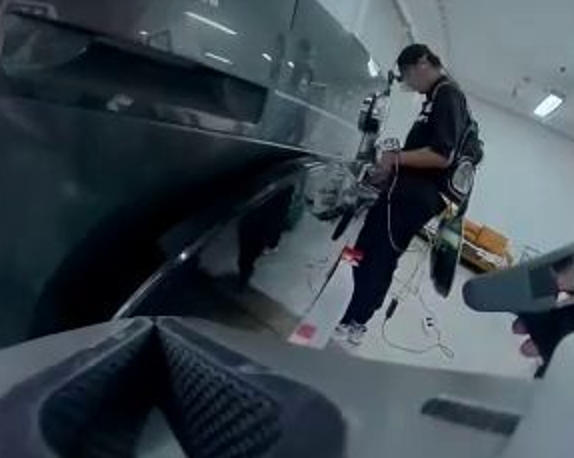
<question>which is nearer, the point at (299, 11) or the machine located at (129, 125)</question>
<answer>The machine located at (129, 125) is closest.</answer>
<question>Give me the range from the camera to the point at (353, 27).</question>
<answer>Roughly 184 cm.</answer>
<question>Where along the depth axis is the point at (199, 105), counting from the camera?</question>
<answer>The point at (199, 105) sits about 18 cm away.</answer>
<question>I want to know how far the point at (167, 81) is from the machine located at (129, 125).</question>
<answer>My estimate is 4 cm.</answer>
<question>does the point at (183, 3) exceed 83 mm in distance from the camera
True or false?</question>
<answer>True.</answer>
